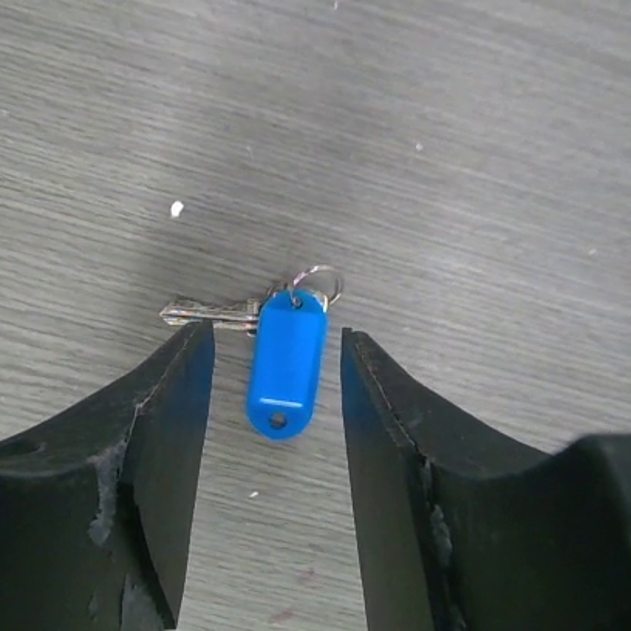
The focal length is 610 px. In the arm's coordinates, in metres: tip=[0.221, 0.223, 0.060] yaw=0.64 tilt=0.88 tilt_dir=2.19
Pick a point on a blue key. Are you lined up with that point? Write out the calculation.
Blue key: pixel (291, 333)
Going straight down, the gripper lands at: (272, 330)
Gap right in the picture ~ 0.007 m
Gap up in the picture ~ -0.001 m
Picture right, in the arm's axes = (cos(yaw), sin(yaw)) = (cos(0.64), sin(0.64)) = (0.802, 0.597)
Picture up, in the arm's axes = (-sin(yaw), cos(yaw)) = (-0.597, 0.802)
Move = gap right * picture right + gap up * picture up = 0.007 * (0.802, 0.597) + (-0.001) * (-0.597, 0.802) = (0.006, 0.003) m
Target = tip + move = (0.221, 0.223) + (0.006, 0.003) = (0.227, 0.226) m
Length of the move = sqrt(0.006**2 + 0.003**2) = 0.007 m
Lined up (within 0.02 m)? 0.007 < 0.02, so yes
